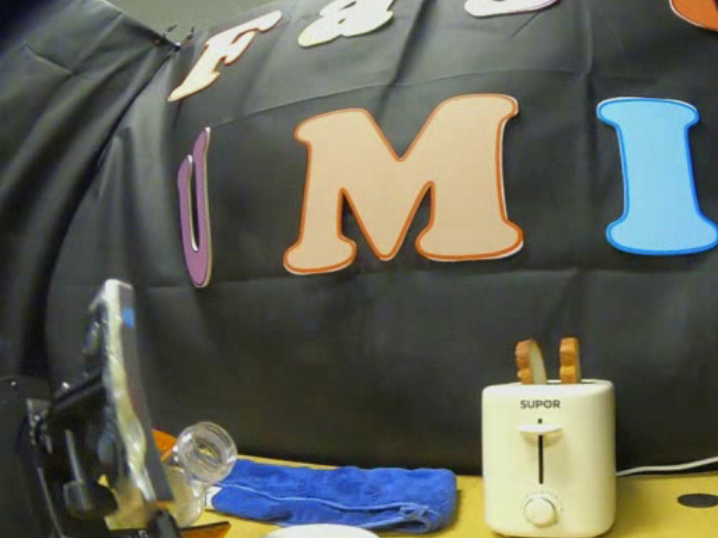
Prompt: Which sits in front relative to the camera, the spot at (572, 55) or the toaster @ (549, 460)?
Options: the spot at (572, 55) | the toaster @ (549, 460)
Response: the toaster @ (549, 460)

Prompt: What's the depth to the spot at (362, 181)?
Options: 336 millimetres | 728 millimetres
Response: 728 millimetres

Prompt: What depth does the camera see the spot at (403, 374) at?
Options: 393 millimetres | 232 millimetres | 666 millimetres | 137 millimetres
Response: 666 millimetres

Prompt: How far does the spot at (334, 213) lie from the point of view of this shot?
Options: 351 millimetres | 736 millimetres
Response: 736 millimetres

